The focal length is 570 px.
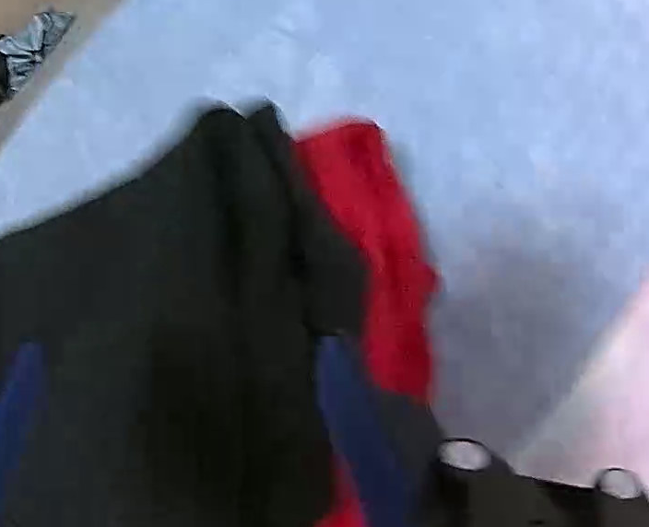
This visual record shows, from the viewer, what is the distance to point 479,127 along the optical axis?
1.139 ft

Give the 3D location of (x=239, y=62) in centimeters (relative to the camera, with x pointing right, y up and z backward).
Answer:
(-7.5, 18.7, -49.4)

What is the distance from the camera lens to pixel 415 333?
272 mm

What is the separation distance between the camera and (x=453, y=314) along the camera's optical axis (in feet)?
1.03

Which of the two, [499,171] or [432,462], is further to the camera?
[499,171]

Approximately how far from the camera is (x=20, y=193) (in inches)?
23.99

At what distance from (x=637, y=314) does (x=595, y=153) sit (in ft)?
0.32

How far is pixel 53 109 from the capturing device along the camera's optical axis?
0.65 m

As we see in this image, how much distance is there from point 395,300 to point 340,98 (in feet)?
0.67

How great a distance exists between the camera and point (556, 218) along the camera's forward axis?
11.87 inches

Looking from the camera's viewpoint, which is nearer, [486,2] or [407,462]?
[407,462]

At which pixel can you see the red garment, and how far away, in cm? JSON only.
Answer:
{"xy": [374, 249], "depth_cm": 27.2}

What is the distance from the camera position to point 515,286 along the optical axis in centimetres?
30.0

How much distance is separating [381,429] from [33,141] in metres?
0.70

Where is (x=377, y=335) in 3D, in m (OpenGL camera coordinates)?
(0.026, -0.034, -0.264)

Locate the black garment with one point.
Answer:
[146,396]

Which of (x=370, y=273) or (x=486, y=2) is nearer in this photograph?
(x=370, y=273)

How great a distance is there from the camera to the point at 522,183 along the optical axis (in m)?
0.32

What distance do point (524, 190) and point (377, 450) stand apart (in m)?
0.26
